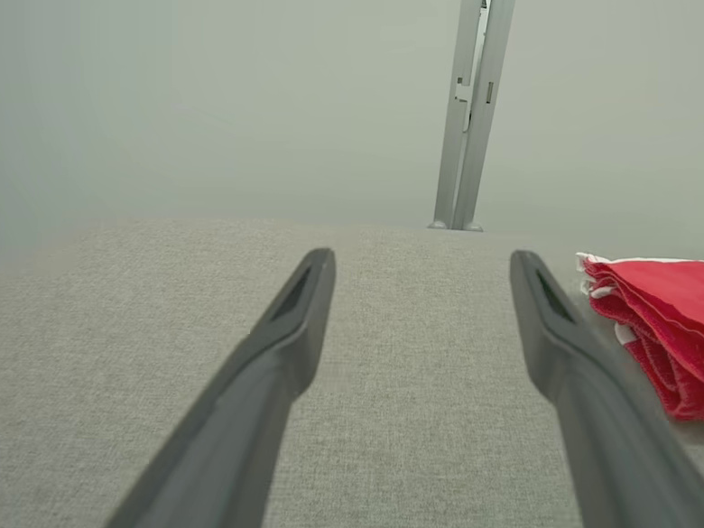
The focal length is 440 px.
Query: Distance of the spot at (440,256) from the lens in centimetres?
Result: 43.5 cm
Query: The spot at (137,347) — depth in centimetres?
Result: 31.8 cm
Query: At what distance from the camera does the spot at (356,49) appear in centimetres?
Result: 68.8 cm
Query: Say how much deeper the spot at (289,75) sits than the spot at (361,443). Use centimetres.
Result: 46.3 cm
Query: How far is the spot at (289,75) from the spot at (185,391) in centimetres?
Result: 57.9 cm
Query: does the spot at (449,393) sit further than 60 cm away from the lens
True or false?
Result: false
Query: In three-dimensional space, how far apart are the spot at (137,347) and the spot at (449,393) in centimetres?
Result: 21.2 cm
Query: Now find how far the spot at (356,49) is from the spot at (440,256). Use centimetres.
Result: 43.0 cm
